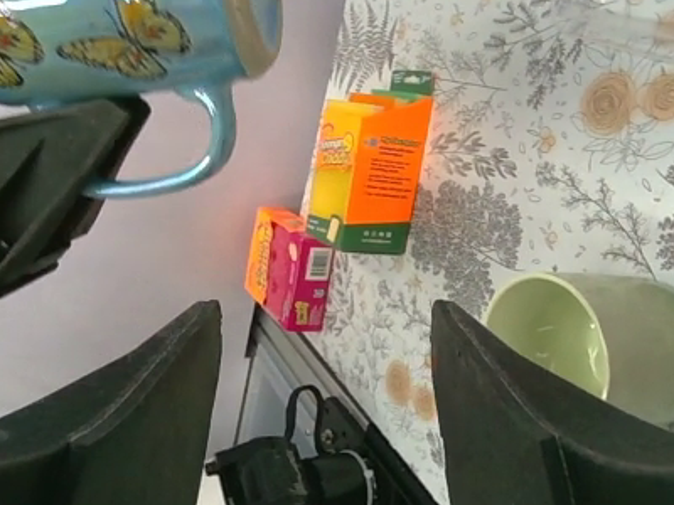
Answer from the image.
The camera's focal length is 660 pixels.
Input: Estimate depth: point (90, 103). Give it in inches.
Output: roughly 10.0 inches
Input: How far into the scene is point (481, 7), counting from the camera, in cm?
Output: roughly 51.2 centimeters
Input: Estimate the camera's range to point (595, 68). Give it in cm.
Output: roughly 41.6 centimeters
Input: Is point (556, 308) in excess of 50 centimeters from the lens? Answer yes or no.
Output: no
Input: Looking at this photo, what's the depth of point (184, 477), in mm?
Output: roughly 113 millimeters
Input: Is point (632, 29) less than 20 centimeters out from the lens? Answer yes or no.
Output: no
